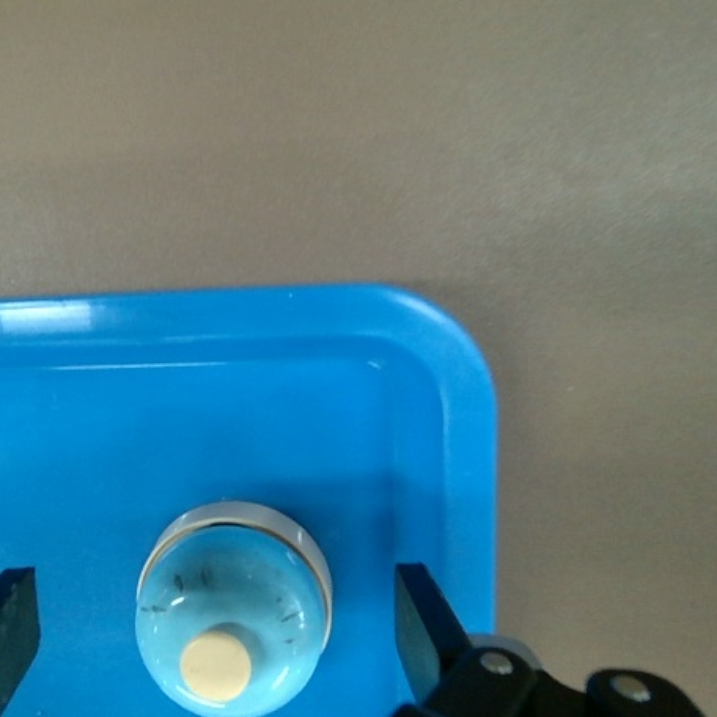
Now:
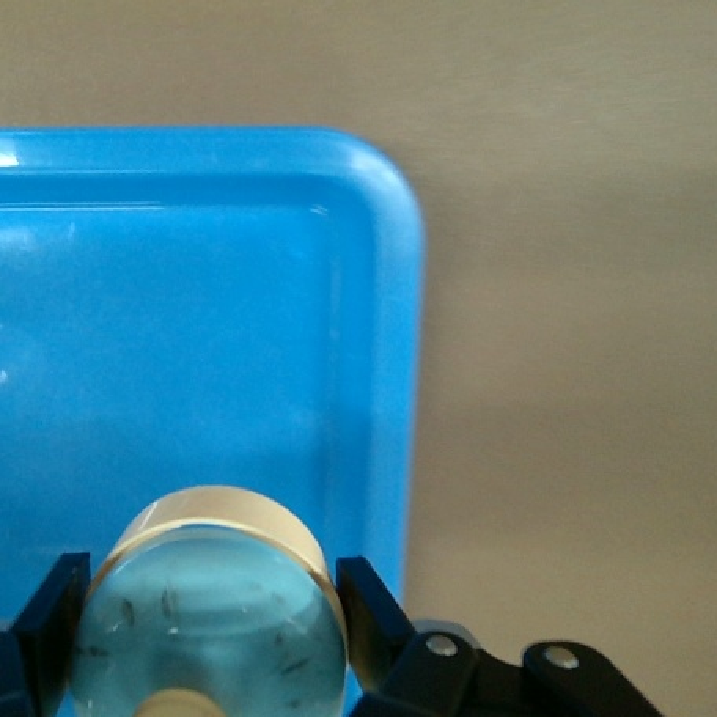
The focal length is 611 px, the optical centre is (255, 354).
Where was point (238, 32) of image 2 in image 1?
[272, 173]
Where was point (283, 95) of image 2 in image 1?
[325, 236]
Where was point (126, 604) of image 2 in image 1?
moved
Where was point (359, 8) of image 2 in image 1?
[405, 140]
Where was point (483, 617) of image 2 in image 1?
out of view
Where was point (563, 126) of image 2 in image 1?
[655, 253]
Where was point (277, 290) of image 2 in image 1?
[327, 448]
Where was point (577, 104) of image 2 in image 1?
[671, 227]
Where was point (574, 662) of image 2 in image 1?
on the gripper
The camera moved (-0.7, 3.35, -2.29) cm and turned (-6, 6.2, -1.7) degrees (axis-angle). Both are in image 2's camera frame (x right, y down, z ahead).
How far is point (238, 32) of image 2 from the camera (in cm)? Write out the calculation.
In image 1: (272, 173)
Lens distortion: small
Corrected for the turn = (272, 173) rotated by (6, -6.2, 1.7) degrees = (212, 100)
Parallax in y = 100 - 32 = 68 px
Pixels from centre = 100 - 354 = -254 px
Depth = (focal length × move down - pixels from centre × move ahead) / parallax = (611 × 3.35 - (-254) × (-2.29)) / 68 = (2046.85 - 581.66) / 68 = 1465.19 / 68 = 21.5 cm
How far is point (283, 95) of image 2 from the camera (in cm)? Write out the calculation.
In image 1: (325, 236)
Lens distortion: small
Corrected for the turn = (325, 236) rotated by (6, -6.2, 1.7) degrees = (264, 170)
Parallax in y = 170 - 95 = 75 px
Pixels from centre = 170 - 354 = -184 px
Depth = (focal length × move down - pixels from centre × move ahead) / parallax = (611 × 3.35 - (-184) × (-2.29)) / 75 = (2046.85 - 421.36) / 75 = 1625.49 / 75 = 21.7 cm
